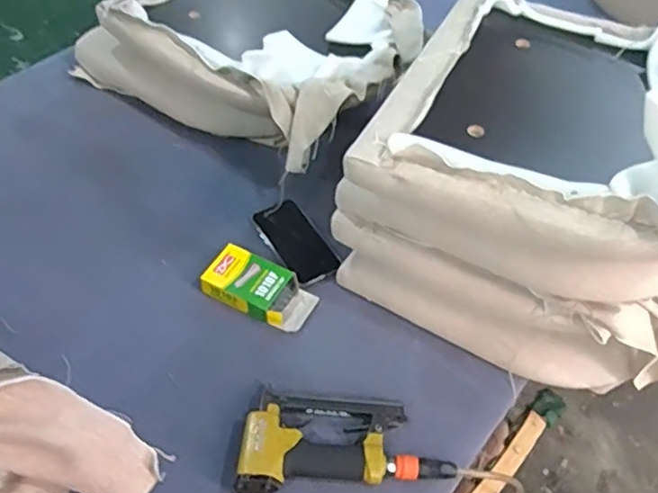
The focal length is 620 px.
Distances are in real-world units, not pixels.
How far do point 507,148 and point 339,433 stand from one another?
0.443 metres

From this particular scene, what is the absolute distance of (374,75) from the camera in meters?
1.006

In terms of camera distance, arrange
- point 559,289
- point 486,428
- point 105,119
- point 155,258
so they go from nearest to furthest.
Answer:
point 559,289 < point 486,428 < point 155,258 < point 105,119

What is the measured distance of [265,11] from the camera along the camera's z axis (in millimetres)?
1147

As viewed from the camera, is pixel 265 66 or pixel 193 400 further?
pixel 265 66

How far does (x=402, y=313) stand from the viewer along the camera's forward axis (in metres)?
0.885

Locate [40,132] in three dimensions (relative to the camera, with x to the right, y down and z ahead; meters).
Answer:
(-0.525, -0.207, 1.166)

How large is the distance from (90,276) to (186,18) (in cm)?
49.9

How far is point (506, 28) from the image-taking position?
911 mm

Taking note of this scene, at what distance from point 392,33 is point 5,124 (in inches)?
27.75

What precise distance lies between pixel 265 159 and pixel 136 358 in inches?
16.32

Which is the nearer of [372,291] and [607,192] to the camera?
[607,192]

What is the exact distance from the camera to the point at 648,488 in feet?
4.965

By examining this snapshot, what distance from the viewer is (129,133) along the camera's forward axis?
1.154m

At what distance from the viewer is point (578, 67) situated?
85.9 centimetres

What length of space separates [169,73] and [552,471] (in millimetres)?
1283

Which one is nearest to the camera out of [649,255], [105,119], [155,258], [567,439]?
[649,255]

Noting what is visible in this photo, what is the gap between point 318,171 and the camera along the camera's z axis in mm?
999

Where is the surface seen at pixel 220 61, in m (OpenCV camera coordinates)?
(-0.172, -0.297, 1.017)

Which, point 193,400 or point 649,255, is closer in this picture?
point 649,255

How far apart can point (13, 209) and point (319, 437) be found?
0.643 m

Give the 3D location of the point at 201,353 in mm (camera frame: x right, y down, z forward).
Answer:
(-168, 141, 830)

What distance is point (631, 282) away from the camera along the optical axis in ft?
2.331
